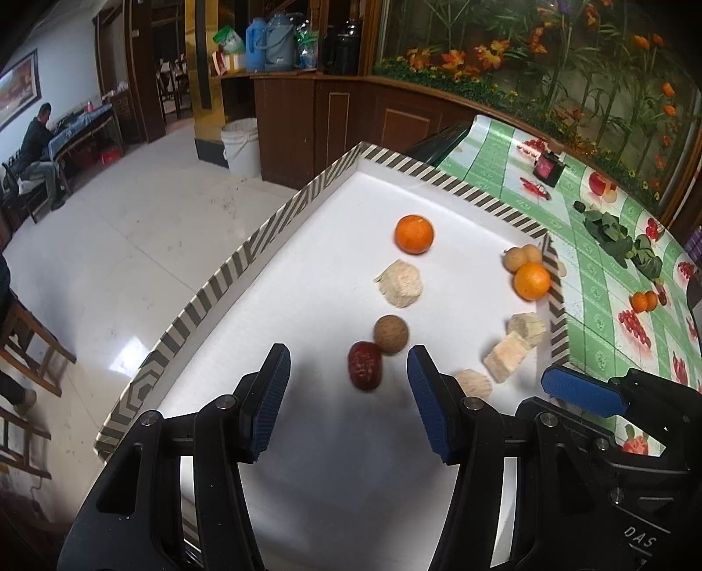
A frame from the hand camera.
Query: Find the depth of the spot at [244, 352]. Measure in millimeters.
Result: That's 148 mm.
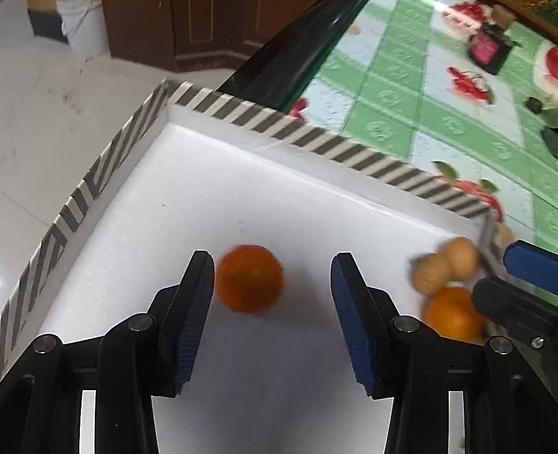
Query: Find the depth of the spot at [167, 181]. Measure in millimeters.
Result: That's 183 mm.
